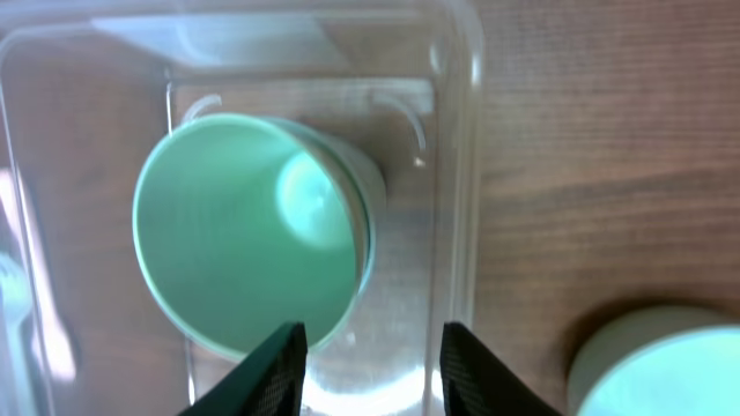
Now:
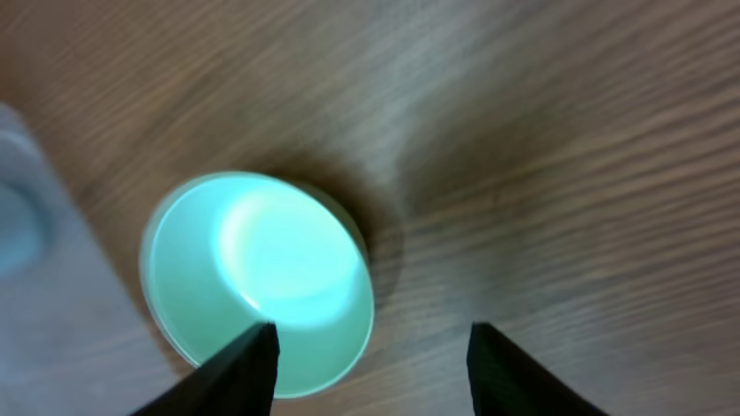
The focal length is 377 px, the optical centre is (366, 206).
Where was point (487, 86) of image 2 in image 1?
out of view
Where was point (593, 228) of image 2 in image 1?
out of view
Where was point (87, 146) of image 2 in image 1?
[497, 169]
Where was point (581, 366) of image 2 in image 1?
out of view
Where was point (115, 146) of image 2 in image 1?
[533, 186]
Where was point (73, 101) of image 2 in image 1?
[518, 118]
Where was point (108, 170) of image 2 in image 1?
[503, 204]
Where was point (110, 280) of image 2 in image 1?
[411, 309]
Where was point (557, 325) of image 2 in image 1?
out of view
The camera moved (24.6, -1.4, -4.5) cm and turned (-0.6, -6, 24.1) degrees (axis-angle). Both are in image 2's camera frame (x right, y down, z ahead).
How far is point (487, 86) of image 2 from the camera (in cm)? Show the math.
Match in image 1: out of view, so can't triangulate
Depth by eye: about 17.7 cm
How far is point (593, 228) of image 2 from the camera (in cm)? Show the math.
Match in image 1: out of view, so can't triangulate
Depth by eye: about 18.5 cm
